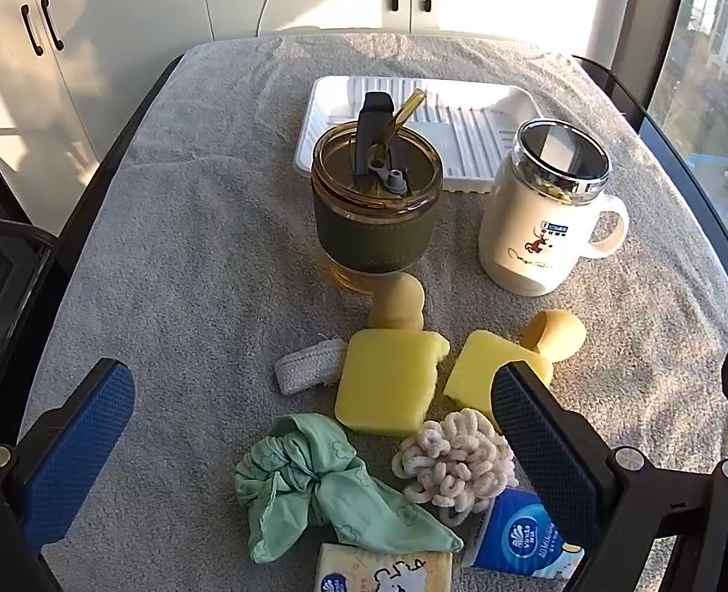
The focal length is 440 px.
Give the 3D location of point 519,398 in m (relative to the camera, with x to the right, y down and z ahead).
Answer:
(0.039, 0.026, 0.102)

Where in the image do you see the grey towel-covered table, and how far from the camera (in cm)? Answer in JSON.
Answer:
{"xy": [188, 285], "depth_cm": 34.2}

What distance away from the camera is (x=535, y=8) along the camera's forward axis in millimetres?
657

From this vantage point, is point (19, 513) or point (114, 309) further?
point (114, 309)

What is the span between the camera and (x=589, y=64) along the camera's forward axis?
0.63 metres

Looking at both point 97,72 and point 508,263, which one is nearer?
point 508,263

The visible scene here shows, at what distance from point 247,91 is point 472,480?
1.720 feet

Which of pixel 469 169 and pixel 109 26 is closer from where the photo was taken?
pixel 469 169

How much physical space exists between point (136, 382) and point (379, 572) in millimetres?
215

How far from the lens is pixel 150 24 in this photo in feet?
2.11

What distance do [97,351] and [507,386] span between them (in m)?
0.32

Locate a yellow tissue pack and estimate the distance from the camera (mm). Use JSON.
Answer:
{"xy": [382, 588], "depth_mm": 201}

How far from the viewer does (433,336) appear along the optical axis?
27.1 centimetres

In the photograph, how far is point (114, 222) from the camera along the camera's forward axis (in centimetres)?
38.0

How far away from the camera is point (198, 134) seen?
18.28 inches

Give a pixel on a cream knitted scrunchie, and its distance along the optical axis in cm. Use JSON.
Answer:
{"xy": [456, 465], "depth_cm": 23.7}

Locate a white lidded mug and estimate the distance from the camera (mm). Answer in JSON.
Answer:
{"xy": [544, 221], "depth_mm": 278}

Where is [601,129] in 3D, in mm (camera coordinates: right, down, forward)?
(327, -208, 492)

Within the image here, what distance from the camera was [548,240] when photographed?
288mm

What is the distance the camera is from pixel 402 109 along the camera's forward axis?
24.7cm

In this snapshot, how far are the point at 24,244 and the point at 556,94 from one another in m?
1.52

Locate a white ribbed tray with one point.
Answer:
(428, 129)

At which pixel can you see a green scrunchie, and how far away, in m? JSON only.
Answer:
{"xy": [315, 486], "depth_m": 0.233}
